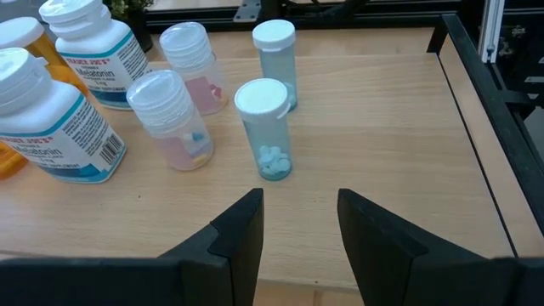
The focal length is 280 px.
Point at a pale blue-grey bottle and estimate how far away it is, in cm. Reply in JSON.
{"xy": [274, 37], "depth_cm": 16.3}
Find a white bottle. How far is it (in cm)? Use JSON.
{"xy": [97, 46], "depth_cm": 18.7}
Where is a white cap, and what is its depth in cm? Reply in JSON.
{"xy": [261, 102], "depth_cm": 13.1}
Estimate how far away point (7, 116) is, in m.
0.14
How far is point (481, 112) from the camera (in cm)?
16.2
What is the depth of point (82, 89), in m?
0.25
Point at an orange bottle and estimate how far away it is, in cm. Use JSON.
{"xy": [14, 161], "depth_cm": 20.3}
